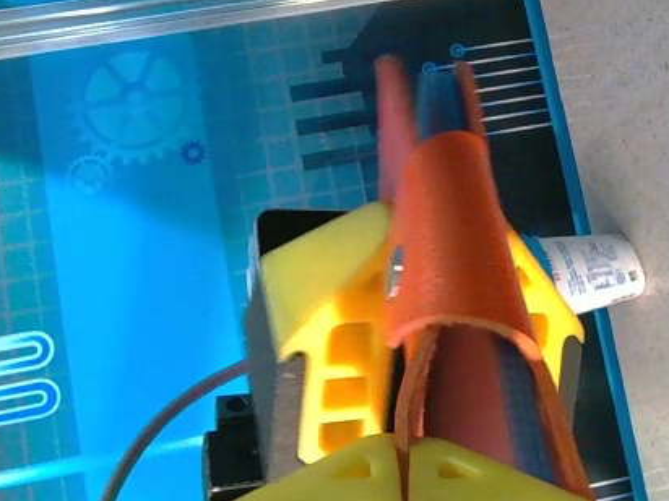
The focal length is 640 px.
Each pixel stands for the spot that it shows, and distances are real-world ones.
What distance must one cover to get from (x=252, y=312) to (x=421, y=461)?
9.9cm

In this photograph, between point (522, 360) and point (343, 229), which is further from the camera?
point (343, 229)

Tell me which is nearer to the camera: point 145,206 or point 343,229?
point 343,229

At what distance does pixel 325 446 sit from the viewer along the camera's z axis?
0.14 meters

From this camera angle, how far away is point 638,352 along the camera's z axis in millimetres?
599

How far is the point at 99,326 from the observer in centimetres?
75.6

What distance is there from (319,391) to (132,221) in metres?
0.67

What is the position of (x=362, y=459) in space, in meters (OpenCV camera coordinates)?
(0.004, 0.027, 0.084)

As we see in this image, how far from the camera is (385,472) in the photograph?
0.08 metres

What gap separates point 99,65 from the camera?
0.79 meters

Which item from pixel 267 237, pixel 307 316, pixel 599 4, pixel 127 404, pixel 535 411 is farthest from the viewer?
pixel 127 404

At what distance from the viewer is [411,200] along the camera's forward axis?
0.11m

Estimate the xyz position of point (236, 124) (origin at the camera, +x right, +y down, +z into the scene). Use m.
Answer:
(-0.116, -0.152, 0.772)

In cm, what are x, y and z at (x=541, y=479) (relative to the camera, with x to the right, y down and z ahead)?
(2.6, 2.9, 7.8)

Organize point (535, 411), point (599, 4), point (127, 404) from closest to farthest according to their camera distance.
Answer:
point (535, 411), point (599, 4), point (127, 404)

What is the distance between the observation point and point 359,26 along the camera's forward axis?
77.6 cm

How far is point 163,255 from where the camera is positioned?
2.497ft

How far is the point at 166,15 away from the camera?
776mm

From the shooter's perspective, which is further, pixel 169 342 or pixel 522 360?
pixel 169 342

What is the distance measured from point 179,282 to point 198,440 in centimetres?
17.8

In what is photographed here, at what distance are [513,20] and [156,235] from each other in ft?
1.67

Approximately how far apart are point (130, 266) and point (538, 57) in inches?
21.53

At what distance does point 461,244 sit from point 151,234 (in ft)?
2.31
